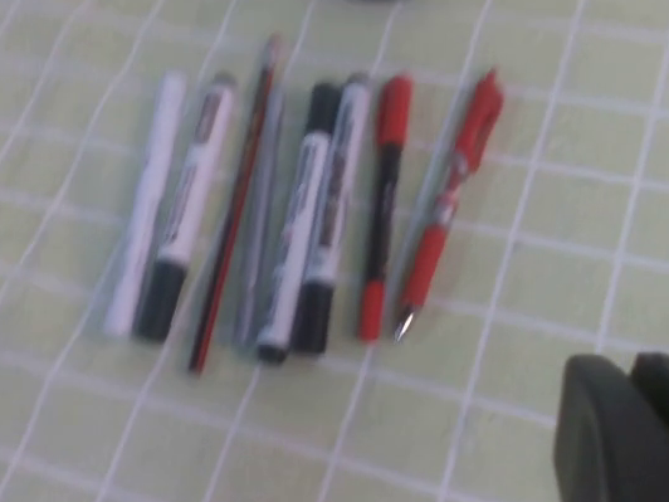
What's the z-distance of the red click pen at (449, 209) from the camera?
14.2 inches
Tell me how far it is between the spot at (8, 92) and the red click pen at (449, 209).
10.7 inches
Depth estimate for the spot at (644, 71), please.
15.4 inches
